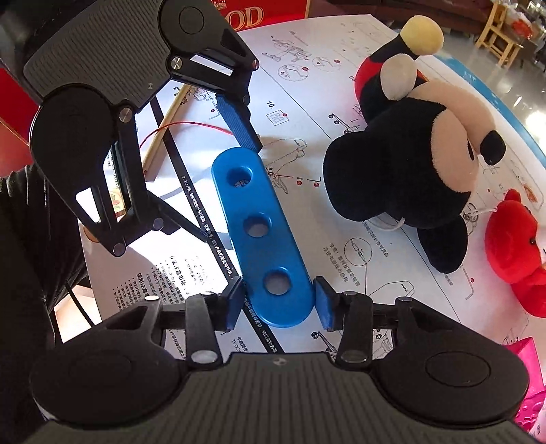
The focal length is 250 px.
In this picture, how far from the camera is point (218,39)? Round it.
Around 12 centimetres.

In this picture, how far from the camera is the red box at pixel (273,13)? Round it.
Around 29 centimetres.

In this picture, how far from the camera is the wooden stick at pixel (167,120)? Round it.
Around 22 centimetres.

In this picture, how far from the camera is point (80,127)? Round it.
Around 8 centimetres.

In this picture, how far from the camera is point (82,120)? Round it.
Around 8 centimetres.

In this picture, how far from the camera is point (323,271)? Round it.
Around 17 centimetres.

